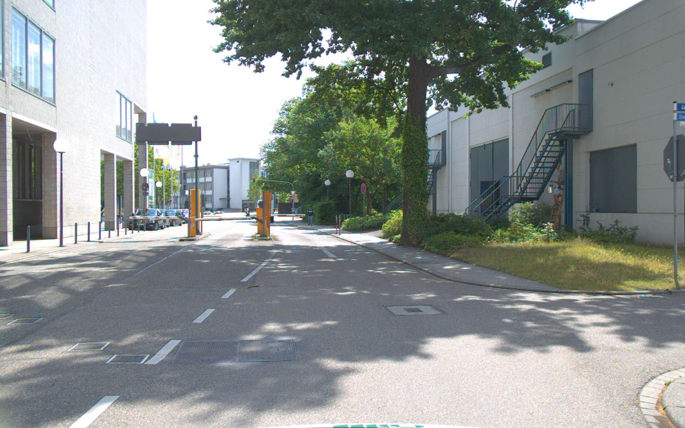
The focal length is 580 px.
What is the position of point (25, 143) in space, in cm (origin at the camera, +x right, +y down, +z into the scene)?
(-1729, -340, 3087)

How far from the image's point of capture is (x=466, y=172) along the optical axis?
119 feet

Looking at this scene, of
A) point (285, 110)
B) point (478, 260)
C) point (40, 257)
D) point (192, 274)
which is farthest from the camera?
point (285, 110)

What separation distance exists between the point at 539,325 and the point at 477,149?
27797 mm

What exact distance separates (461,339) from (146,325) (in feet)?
13.0

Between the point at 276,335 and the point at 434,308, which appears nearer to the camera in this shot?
the point at 276,335

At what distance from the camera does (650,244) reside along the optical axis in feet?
56.5

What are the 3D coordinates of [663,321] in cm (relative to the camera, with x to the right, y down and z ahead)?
(424, 142, 777)

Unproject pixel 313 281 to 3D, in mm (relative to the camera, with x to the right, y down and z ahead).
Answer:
(-682, 1351, 11482)

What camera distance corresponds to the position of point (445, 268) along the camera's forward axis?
13859 millimetres

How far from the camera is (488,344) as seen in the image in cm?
646

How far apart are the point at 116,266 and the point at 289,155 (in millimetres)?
55303

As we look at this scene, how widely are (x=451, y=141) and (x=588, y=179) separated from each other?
668 inches

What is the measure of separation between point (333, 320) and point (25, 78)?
2163cm

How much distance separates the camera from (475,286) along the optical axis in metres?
11.0

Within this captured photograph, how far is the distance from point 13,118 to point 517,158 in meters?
22.6

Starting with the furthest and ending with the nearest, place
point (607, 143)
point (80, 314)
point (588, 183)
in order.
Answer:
point (588, 183) > point (607, 143) > point (80, 314)

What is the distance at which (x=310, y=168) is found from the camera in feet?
225

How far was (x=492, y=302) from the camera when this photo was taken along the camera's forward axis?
9.09 meters

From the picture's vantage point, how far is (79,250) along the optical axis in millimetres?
20090

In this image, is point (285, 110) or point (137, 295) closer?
point (137, 295)

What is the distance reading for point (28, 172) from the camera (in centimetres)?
3035

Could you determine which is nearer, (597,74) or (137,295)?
(137,295)
